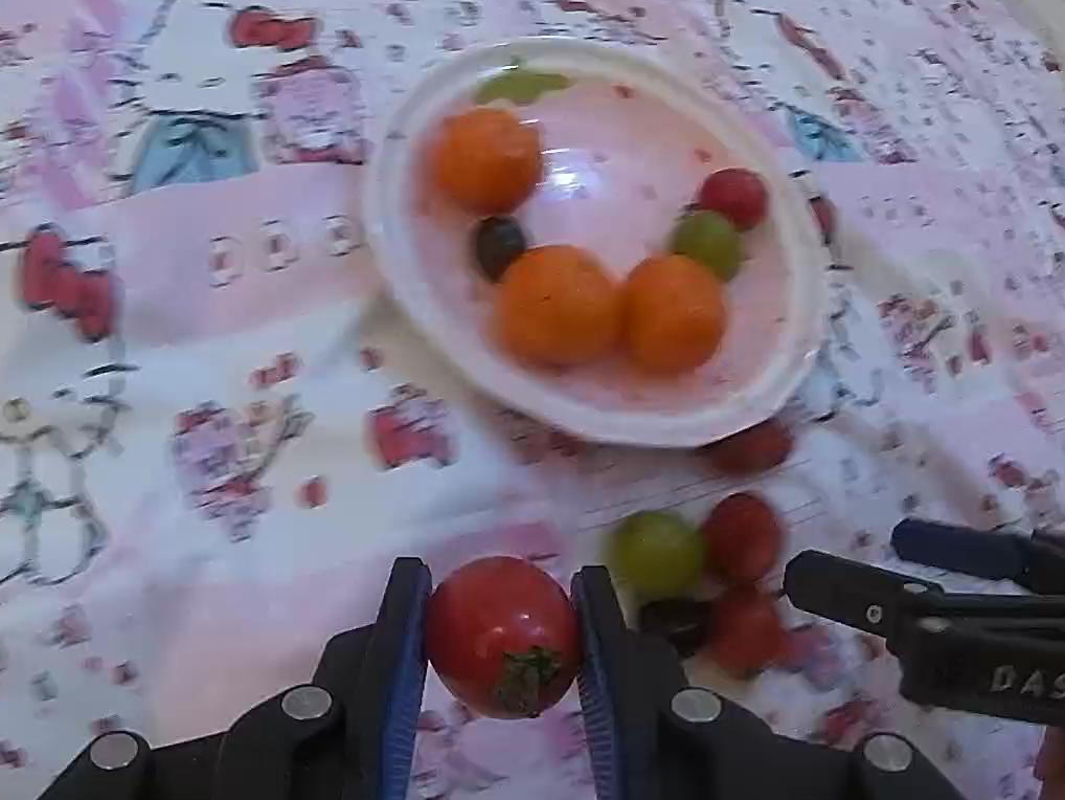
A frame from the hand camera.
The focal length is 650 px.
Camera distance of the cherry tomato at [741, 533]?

Around 0.21 m.

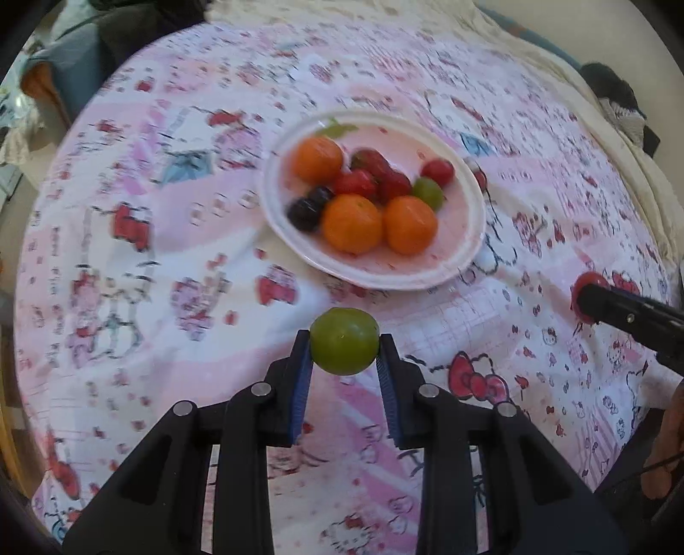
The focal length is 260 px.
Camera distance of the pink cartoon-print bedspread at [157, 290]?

Around 0.16 m.

